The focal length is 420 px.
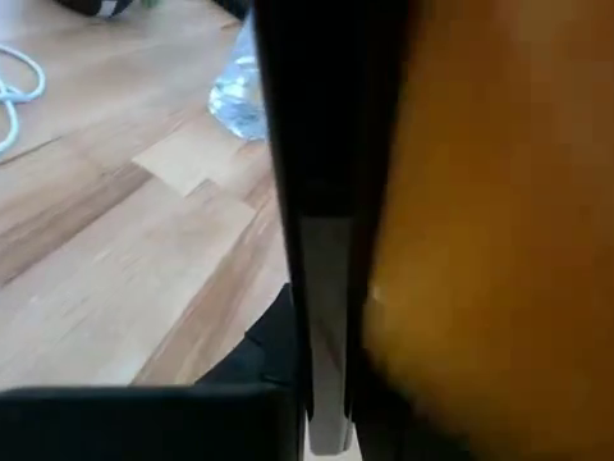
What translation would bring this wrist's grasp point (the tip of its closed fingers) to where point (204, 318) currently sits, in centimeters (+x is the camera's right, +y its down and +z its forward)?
(-6.1, 2.7, 11.3)

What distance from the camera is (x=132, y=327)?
0.647 feet

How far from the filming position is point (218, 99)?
1.192ft

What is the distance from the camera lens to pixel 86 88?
0.306 meters

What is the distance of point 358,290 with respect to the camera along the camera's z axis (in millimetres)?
63

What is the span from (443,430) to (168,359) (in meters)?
0.170

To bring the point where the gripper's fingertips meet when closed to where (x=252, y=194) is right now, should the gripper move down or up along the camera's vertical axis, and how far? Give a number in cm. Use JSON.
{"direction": "up", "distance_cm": 4.9}

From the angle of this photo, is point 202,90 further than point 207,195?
Yes

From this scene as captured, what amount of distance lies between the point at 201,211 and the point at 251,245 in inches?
1.60

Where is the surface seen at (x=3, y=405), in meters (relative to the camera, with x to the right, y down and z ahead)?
(-0.026, 0.015, 0.033)

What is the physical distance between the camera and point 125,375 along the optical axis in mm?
180

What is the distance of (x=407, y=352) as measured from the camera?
62 millimetres

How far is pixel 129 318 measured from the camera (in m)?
0.200

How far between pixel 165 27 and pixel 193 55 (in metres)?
0.053

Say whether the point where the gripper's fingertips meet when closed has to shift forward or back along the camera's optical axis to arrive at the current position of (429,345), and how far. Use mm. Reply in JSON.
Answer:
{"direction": "back", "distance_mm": 51}

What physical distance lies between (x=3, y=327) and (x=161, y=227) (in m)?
0.102

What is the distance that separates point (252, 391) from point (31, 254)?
20.4 centimetres

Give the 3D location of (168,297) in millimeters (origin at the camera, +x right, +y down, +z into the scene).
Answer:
(-75, 36, 220)

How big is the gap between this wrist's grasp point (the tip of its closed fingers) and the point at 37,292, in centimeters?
14.9

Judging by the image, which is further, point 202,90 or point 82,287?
point 202,90

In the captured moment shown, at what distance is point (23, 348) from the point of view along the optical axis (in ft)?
0.542

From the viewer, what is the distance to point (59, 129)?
0.262m

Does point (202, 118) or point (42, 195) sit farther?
point (202, 118)

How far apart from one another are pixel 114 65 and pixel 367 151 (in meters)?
0.367

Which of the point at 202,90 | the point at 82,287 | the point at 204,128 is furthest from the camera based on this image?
the point at 202,90

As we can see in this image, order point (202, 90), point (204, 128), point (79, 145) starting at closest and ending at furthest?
point (79, 145) < point (204, 128) < point (202, 90)

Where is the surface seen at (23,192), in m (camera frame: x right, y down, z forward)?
(-0.153, -0.020, 0.216)
